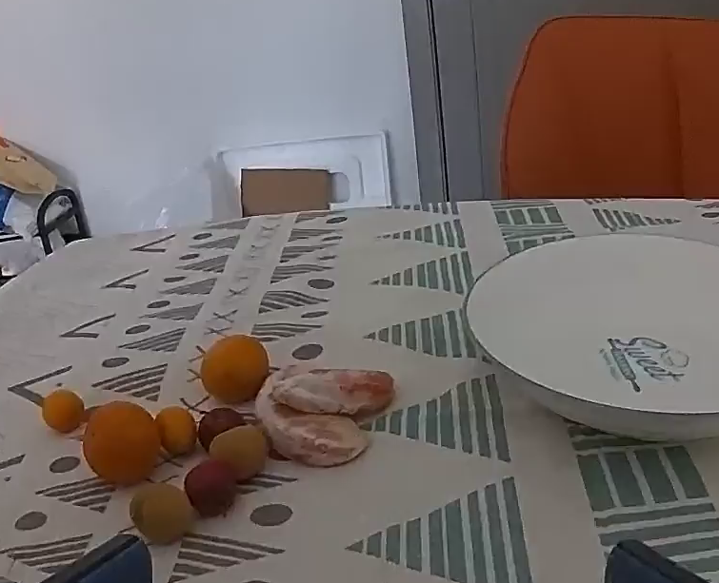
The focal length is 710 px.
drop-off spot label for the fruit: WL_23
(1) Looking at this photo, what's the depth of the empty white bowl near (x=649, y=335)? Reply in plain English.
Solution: The depth of the empty white bowl near (x=649, y=335) is 391 mm.
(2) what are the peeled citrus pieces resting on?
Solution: the patterned tablecloth
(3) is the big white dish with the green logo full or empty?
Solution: the white dish is empty.
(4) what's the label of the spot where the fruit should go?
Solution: it's WL_23
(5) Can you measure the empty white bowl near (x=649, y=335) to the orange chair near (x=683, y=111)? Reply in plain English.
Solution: As the crow flies, the empty white bowl near (x=649, y=335) to the orange chair near (x=683, y=111) is 558 mm.
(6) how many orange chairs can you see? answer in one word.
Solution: one
